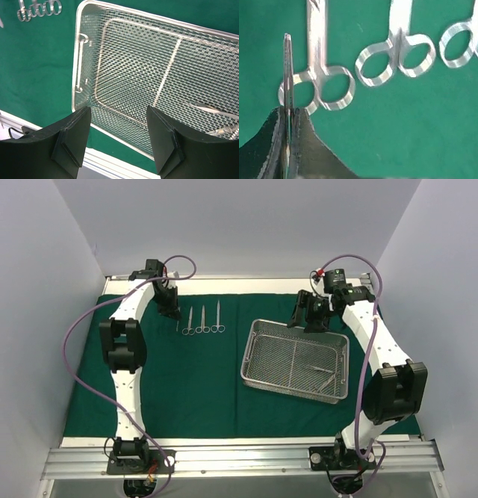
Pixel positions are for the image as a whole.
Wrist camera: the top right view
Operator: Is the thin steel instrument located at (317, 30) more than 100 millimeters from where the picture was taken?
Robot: yes
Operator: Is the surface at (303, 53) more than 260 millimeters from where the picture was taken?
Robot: no
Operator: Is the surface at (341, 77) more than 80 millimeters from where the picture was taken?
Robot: yes
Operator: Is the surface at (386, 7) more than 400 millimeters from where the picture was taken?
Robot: no
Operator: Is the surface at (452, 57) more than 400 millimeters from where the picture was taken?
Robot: no
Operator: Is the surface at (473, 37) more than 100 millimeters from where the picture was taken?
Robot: yes
